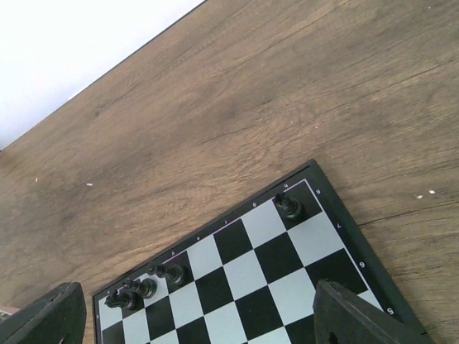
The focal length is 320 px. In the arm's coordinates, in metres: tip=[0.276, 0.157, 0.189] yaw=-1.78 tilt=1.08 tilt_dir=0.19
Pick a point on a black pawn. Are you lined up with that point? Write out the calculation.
Black pawn: at (174, 273)
Going straight down, the gripper lands at: (352, 339)
Gap right in the picture ≈ -0.134 m
Gap up in the picture ≈ 0.058 m
Picture right, in the arm's axes = (cos(yaw), sin(yaw)) = (cos(-1.78), sin(-1.78)) = (-0.208, -0.978)
Picture up, in the arm's axes = (-sin(yaw), cos(yaw)) = (0.978, -0.208)
Move = gap right · picture right + gap up · picture up = -0.134 · (-0.208, -0.978) + 0.058 · (0.978, -0.208) = (0.085, 0.119) m
New position = tip + move = (0.276, 0.157) + (0.085, 0.119) = (0.361, 0.276) m
Length of the move = √(0.085² + 0.119²) = 0.146 m
Lined up (within 0.02 m)? 0.146 ≥ 0.02, so no
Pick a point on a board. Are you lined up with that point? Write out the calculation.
Board: at (234, 325)
Going straight down, the gripper lands at: (352, 339)
Gap right in the picture ≈ -0.080 m
Gap up in the picture ≈ 0.013 m
Picture right, in the arm's axes = (cos(yaw), sin(yaw)) = (cos(-1.78), sin(-1.78)) = (-0.208, -0.978)
Picture up, in the arm's axes = (-sin(yaw), cos(yaw)) = (0.978, -0.208)
Move = gap right · picture right + gap up · picture up = -0.080 · (-0.208, -0.978) + 0.013 · (0.978, -0.208) = (0.029, 0.076) m
New position = tip + move = (0.276, 0.157) + (0.029, 0.076) = (0.305, 0.233) m
Length of the move = √(0.029² + 0.076²) = 0.081 m
Lined up (within 0.02 m)? 0.081 ≥ 0.02, so no
